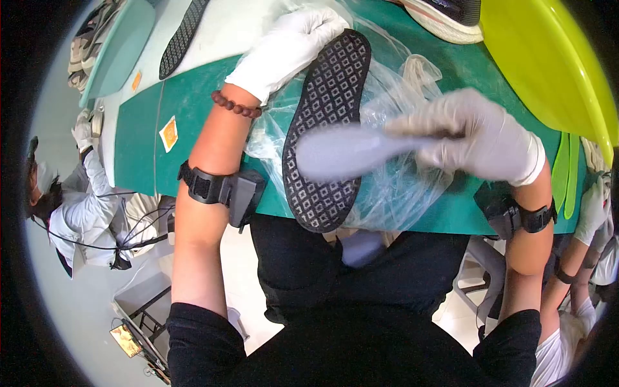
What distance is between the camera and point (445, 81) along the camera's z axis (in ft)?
0.600

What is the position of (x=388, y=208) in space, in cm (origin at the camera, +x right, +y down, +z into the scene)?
(7.3, 2.0, 22.0)

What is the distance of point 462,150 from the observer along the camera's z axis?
0.133 m

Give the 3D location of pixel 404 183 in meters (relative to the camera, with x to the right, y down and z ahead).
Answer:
(0.090, -0.009, 0.213)

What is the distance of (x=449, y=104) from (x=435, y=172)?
0.330 ft

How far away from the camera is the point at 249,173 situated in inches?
8.12

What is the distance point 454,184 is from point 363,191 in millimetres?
114

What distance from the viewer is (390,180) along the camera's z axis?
0.214m

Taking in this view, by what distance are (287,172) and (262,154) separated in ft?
0.140

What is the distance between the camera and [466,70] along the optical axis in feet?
0.571

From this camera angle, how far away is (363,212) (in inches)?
8.87

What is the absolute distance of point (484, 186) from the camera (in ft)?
0.644

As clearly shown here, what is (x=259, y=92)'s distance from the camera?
6.67 inches

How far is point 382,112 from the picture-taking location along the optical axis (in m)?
0.202

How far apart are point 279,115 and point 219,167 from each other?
0.093 m

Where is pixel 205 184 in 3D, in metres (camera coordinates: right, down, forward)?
(-0.131, -0.007, 0.188)
